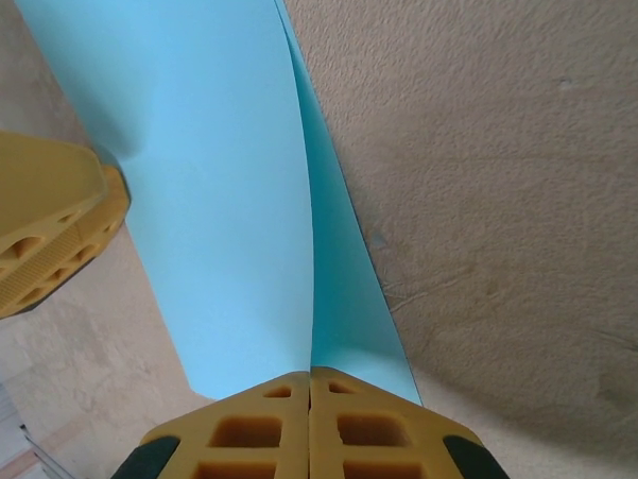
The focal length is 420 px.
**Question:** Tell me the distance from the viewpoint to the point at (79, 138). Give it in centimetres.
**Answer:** About 15.2 centimetres

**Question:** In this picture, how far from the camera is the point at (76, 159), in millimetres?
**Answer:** About 120 millimetres

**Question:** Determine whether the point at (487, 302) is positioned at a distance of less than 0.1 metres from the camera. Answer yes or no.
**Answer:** Yes

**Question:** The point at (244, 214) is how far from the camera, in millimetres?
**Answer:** About 110 millimetres

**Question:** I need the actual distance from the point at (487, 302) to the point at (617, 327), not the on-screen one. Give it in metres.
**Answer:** About 0.020 metres

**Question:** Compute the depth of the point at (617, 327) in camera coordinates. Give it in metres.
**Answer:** About 0.067 metres

